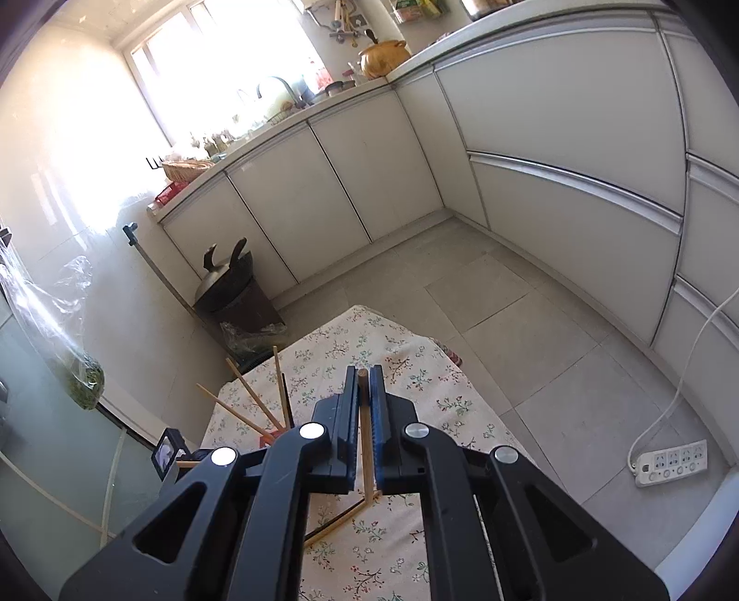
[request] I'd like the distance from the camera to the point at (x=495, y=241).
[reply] The camera is 1.067 metres from the point at (x=495, y=241).
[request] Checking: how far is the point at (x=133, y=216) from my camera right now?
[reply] It's about 0.840 metres away.
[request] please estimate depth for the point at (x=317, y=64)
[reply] About 1.219 metres.
